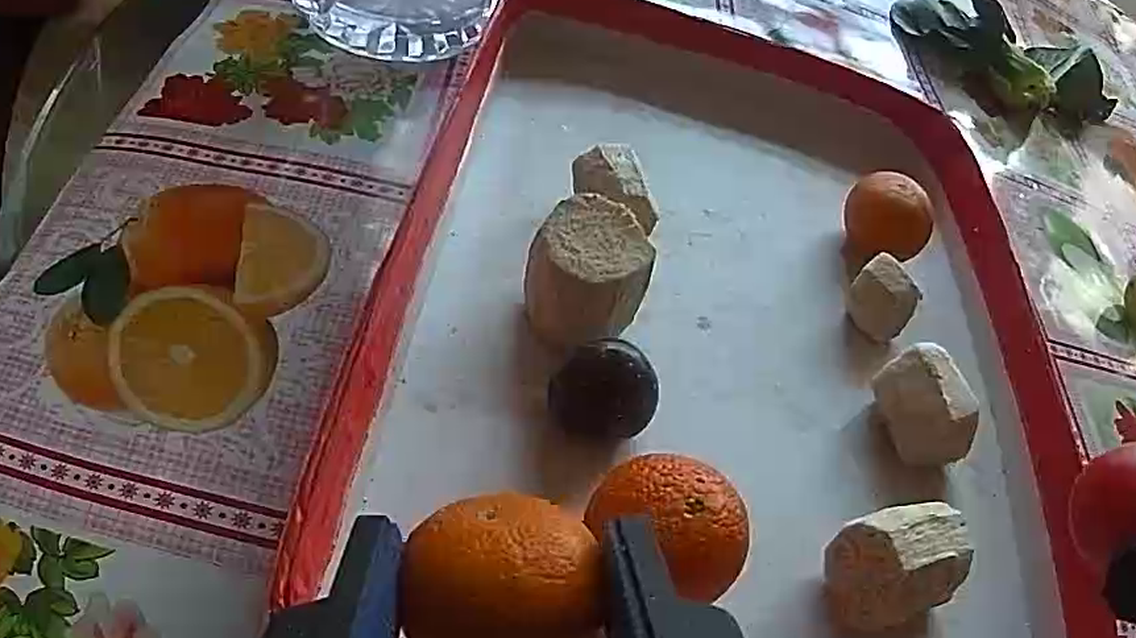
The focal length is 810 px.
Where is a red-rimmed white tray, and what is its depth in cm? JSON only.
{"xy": [381, 310], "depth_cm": 18.8}
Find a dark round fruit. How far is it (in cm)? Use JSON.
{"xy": [602, 385], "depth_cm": 19.2}
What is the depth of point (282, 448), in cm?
19.1
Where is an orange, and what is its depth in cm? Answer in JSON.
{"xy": [496, 588], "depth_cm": 10.9}
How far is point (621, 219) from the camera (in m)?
0.22
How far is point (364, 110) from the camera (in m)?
0.28
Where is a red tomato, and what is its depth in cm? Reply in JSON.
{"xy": [1135, 502], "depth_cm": 12.8}
